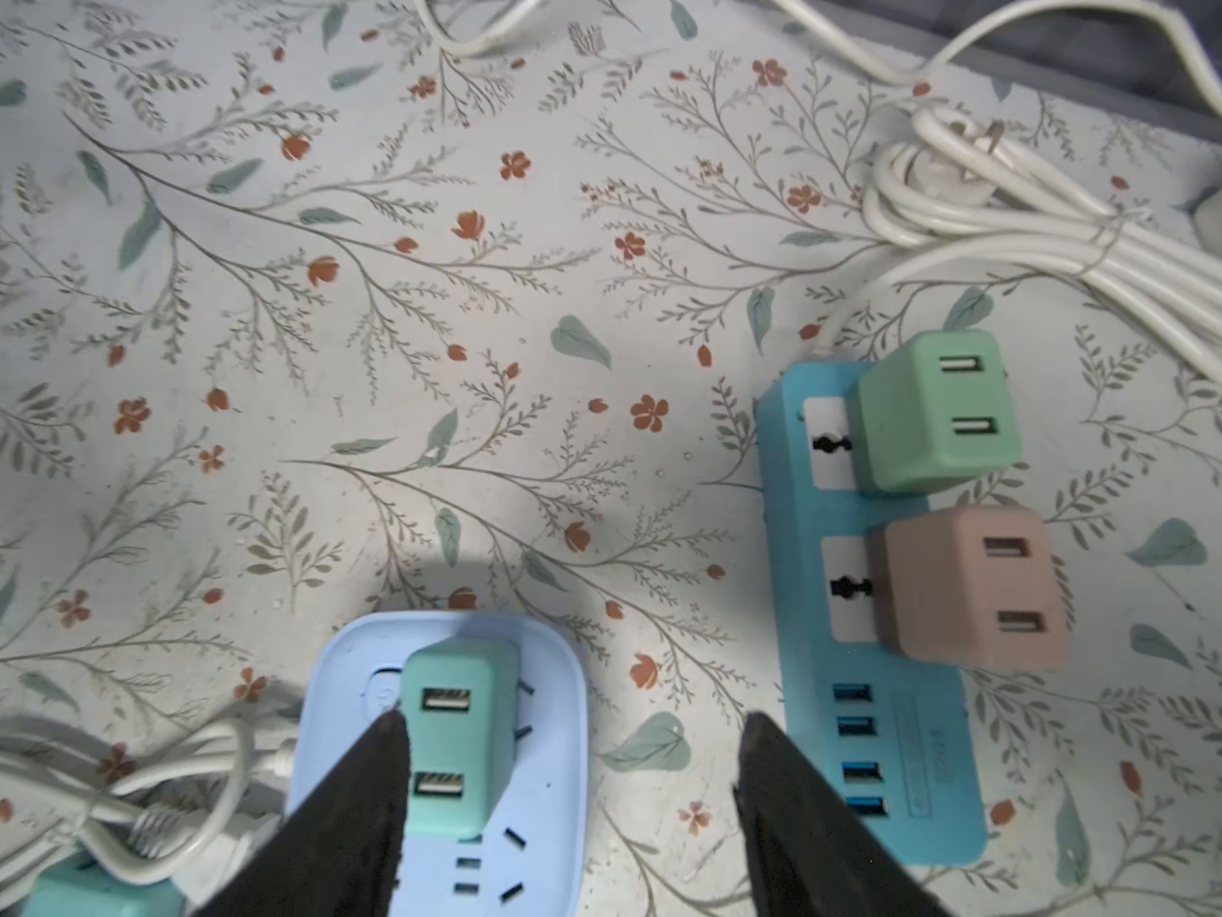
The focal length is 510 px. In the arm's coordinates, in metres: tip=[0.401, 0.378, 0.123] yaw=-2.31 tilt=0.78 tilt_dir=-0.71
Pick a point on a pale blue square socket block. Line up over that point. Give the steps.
Pale blue square socket block: pixel (558, 714)
Going straight down, the gripper lands at: (576, 687)
Gap right in the image: about -0.005 m
Gap up in the image: about -0.008 m
Image right, in the arm's axes = (cos(yaw), sin(yaw)) = (cos(-2.31), sin(-2.31)) = (-0.674, -0.739)
Image up, in the arm's axes = (-sin(yaw), cos(yaw)) = (0.739, -0.674)
Move = gap right * image right + gap up * image up = -0.005 * (-0.674, -0.739) + (-0.008) * (0.739, -0.674) = (-0.003, 0.009) m
Target = tip + move = (0.401, 0.378) + (-0.003, 0.009) = (0.398, 0.387) m
Distance to move = sqrt((-0.003)^2 + 0.009^2) = 0.009 m
Lined up before the move (within 0.02 m)? 0.009 < 0.02, so yes
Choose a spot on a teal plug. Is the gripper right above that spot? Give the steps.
Teal plug: pixel (451, 740)
Going straight down, the gripper lands at: (576, 687)
Gap right in the image: about -0.030 m
Gap up in the image: about -0.007 m
Image right, in the arm's axes = (cos(yaw), sin(yaw)) = (cos(-2.31), sin(-2.31)) = (-0.674, -0.739)
Image up, in the arm's axes = (-sin(yaw), cos(yaw)) = (0.739, -0.674)
Move = gap right * image right + gap up * image up = -0.030 * (-0.674, -0.739) + (-0.007) * (0.739, -0.674) = (0.015, 0.027) m
Target = tip + move = (0.401, 0.378) + (0.015, 0.027) = (0.416, 0.405) m
Distance to move = sqrt(0.015^2 + 0.027^2) = 0.031 m
Lined up (within 0.02 m)? 0.031 >= 0.02, so no
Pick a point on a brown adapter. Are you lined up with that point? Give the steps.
Brown adapter: pixel (971, 587)
Going straight down, the gripper lands at: (576, 687)
Gap right in the image: about 0.105 m
Gap up in the image: about 0.027 m
Image right, in the arm's axes = (cos(yaw), sin(yaw)) = (cos(-2.31), sin(-2.31)) = (-0.674, -0.739)
Image up, in the arm's axes = (-sin(yaw), cos(yaw)) = (0.739, -0.674)
Move = gap right * image right + gap up * image up = 0.105 * (-0.674, -0.739) + 0.027 * (0.739, -0.674) = (-0.051, -0.096) m
Target = tip + move = (0.401, 0.378) + (-0.051, -0.096) = (0.350, 0.282) m
Distance to move = sqrt((-0.051)^2 + (-0.096)^2) = 0.109 m
Lined up (within 0.02 m)? 0.109 >= 0.02, so no
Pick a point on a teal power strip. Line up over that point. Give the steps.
Teal power strip: pixel (891, 714)
Going straight down, the gripper lands at: (576, 687)
Gap right in the image: about 0.105 m
Gap up in the image: about -0.008 m
Image right, in the arm's axes = (cos(yaw), sin(yaw)) = (cos(-2.31), sin(-2.31)) = (-0.674, -0.739)
Image up, in the arm's axes = (-sin(yaw), cos(yaw)) = (0.739, -0.674)
Move = gap right * image right + gap up * image up = 0.105 * (-0.674, -0.739) + (-0.008) * (0.739, -0.674) = (-0.077, -0.072) m
Target = tip + move = (0.401, 0.378) + (-0.077, -0.072) = (0.324, 0.306) m
Distance to move = sqrt((-0.077)^2 + (-0.072)^2) = 0.105 m
Lined up before the move (within 0.02 m)? 0.105 >= 0.02, so no
